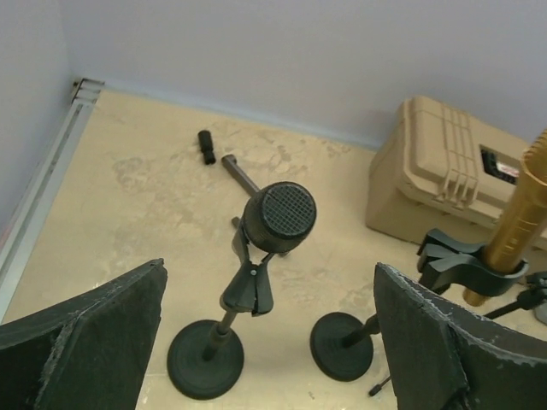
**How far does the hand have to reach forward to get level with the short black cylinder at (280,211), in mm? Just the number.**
61

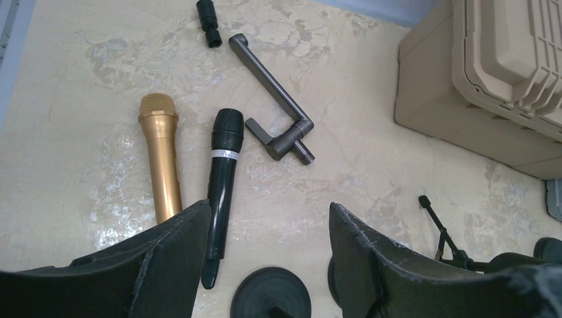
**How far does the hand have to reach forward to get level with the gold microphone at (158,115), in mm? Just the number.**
199

